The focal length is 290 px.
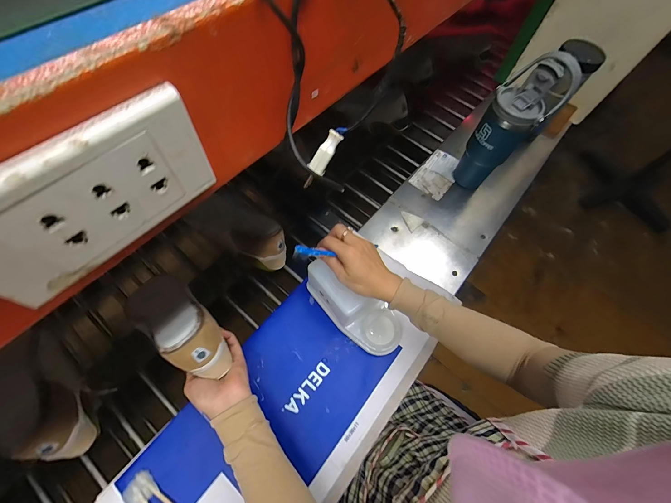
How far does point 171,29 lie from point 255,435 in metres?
0.411

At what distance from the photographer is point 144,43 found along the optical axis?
5.02 inches

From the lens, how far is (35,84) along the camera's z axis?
11.1cm

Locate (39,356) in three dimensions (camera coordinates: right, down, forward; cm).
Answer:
(-46.5, 16.5, 45.9)

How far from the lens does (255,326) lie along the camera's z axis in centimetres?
57.5

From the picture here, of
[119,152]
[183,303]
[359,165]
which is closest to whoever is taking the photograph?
[119,152]

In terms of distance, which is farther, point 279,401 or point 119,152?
point 279,401

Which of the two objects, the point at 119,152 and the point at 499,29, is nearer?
the point at 119,152

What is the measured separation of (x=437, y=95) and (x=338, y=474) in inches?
43.92

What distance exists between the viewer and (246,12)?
15.2cm

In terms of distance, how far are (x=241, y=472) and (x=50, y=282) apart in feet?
1.055

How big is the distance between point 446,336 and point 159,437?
46.7 cm

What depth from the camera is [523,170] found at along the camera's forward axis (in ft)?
2.519

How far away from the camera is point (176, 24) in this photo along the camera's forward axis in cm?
13.4

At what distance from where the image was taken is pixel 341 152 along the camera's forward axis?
847 millimetres

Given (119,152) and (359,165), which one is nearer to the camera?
(119,152)

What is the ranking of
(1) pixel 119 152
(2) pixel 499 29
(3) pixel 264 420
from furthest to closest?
(2) pixel 499 29
(3) pixel 264 420
(1) pixel 119 152

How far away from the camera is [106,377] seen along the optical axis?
20.53 inches

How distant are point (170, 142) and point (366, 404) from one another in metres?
0.467

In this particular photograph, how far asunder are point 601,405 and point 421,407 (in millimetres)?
350

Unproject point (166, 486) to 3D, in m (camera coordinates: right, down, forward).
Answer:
(-0.244, 0.339, 0.422)

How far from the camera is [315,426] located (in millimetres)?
459

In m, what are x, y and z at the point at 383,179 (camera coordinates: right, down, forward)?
(0.135, -0.205, 0.828)
